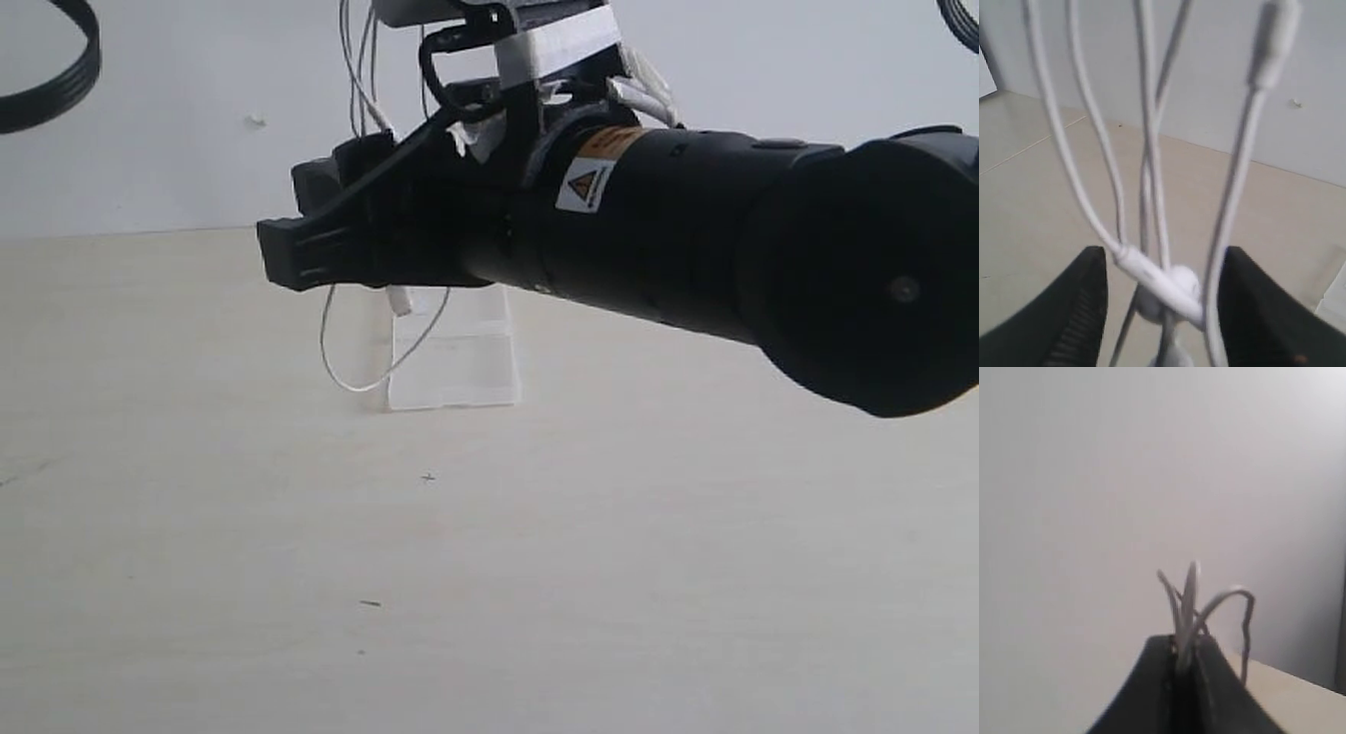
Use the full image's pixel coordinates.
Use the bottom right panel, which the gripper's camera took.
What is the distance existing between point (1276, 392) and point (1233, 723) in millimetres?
1003

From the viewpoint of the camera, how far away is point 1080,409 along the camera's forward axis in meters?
0.669

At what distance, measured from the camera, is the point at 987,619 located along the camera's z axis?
63.3cm

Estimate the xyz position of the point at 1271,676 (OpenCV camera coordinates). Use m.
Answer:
(0.208, 0.242, 0.996)

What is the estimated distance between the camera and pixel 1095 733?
0.079m

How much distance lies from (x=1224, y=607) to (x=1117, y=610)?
300mm

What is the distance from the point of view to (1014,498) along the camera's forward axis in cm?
62.5

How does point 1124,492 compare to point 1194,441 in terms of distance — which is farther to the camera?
point 1194,441

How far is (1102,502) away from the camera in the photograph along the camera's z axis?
0.731m

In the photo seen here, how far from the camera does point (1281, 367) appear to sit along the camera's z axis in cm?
99.5

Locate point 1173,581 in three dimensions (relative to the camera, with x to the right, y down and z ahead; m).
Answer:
(0.019, 0.053, 0.885)

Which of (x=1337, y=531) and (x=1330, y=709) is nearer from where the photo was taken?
(x=1330, y=709)

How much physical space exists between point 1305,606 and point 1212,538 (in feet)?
1.544

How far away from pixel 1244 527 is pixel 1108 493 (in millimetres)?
368

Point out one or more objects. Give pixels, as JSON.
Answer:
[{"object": "white earphone cable", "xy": [1191, 593]}]

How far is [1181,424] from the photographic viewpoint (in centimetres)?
81.9

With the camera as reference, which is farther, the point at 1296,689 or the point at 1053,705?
the point at 1296,689

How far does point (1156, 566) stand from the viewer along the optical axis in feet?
2.774
